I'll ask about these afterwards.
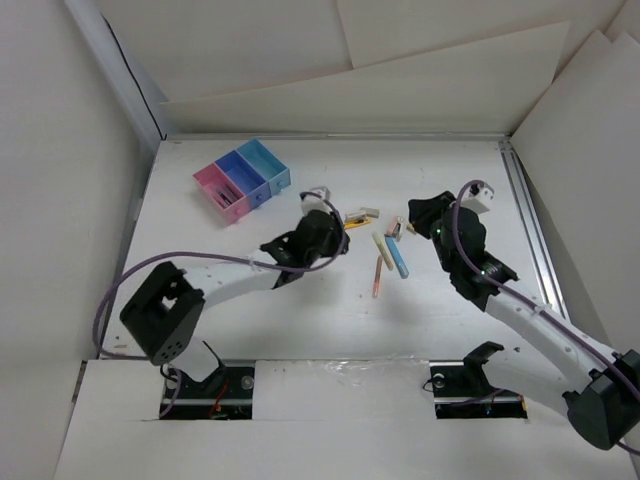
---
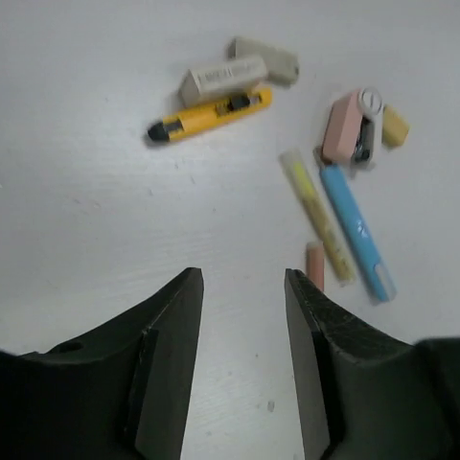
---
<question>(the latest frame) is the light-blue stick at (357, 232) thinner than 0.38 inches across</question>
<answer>no</answer>
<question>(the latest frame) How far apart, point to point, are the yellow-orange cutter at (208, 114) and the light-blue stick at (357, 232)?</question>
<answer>Approximately 5.9 inches.</answer>
